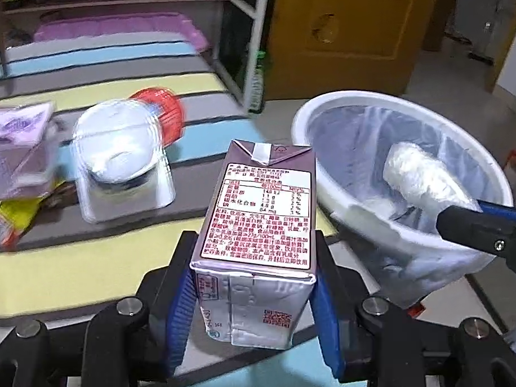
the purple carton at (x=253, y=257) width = 36 mm
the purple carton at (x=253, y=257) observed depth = 98 mm
